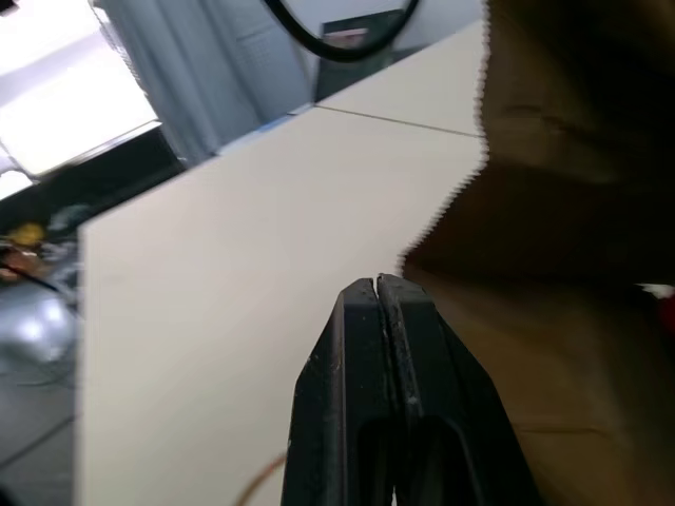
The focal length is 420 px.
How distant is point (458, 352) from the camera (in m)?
0.069

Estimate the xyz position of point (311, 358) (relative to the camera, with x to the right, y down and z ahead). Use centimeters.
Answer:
(-0.4, 1.7, 7.0)

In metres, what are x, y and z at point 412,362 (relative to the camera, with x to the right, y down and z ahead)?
(0.012, 0.016, 0.064)

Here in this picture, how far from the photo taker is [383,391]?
6.0 cm

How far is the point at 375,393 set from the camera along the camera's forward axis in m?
0.060

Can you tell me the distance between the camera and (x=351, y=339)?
0.069m

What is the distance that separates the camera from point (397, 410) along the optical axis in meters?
0.060

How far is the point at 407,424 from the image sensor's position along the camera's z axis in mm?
59

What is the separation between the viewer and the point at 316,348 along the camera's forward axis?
72 mm

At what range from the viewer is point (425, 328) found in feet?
0.230

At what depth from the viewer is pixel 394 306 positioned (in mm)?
76
